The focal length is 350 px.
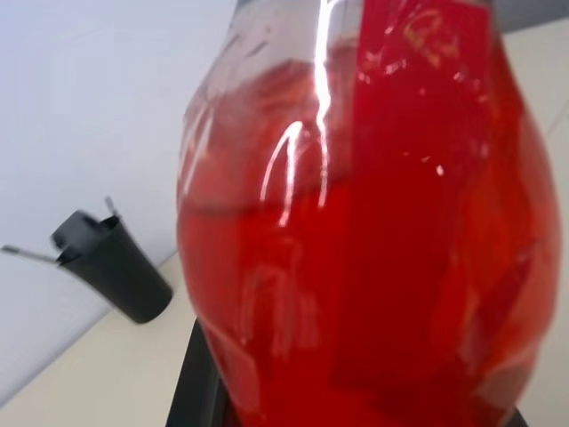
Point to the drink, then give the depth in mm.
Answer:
(373, 266), 56 mm

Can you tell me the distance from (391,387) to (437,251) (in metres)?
0.044

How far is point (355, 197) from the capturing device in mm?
60

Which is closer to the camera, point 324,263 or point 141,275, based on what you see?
point 324,263

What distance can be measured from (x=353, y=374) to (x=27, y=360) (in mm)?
536

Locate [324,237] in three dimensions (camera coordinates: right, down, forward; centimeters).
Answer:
(0.7, 0.3, 5.8)

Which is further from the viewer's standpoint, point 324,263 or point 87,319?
point 87,319

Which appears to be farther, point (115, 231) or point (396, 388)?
point (115, 231)

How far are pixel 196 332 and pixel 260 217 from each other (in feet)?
0.078

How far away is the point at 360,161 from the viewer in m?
0.065

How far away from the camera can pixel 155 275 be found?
1.398 ft

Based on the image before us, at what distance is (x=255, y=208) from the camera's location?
7.2 centimetres

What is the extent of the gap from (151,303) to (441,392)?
16.33 inches

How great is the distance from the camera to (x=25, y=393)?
1.386ft

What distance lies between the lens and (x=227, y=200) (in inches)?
3.31

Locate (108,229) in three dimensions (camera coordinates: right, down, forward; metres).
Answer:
(-0.198, 0.015, 0.396)

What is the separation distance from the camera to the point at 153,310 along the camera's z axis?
1.377ft

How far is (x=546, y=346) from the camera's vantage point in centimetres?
18.9
